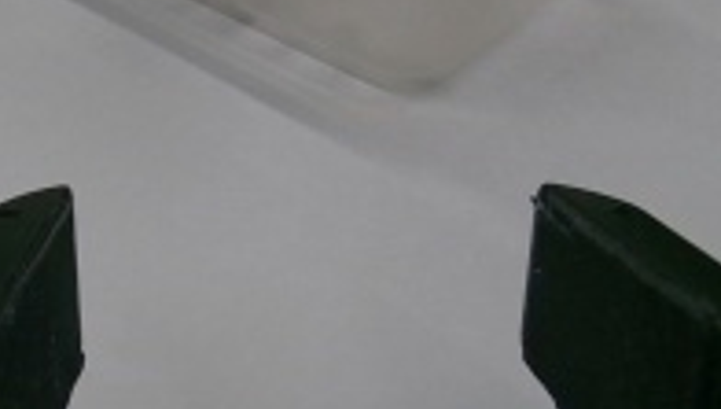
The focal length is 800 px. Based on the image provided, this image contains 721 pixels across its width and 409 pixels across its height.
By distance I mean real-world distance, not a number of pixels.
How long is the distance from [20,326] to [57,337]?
0.037 feet

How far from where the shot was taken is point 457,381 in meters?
0.193

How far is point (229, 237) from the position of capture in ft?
0.722

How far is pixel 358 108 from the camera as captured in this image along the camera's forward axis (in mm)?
264

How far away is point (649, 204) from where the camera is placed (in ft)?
0.790

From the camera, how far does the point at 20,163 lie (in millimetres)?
235

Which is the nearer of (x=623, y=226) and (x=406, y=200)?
(x=623, y=226)

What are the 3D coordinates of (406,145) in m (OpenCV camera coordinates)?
(0.013, -0.018, 0.252)

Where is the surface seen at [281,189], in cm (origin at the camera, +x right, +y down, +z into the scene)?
(-2.4, -0.4, 23.5)

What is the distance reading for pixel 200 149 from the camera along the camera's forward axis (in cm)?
24.6

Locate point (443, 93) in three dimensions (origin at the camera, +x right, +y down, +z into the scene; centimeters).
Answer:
(2.6, -3.7, 27.1)

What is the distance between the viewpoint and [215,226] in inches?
8.77

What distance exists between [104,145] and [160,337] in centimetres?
7.8

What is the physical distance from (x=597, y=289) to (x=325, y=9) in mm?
192

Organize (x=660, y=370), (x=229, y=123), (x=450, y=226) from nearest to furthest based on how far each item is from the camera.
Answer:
(x=660, y=370), (x=450, y=226), (x=229, y=123)

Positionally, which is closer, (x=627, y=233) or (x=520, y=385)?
(x=627, y=233)

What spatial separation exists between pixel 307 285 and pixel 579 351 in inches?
4.80

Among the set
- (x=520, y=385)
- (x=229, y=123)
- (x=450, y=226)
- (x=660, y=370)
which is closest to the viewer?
(x=660, y=370)

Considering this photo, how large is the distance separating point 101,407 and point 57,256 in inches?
4.36

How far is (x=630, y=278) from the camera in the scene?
0.277ft

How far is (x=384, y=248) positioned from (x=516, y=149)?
6.0 cm

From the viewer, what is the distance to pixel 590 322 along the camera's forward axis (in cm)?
9.2

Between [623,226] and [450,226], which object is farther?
[450,226]
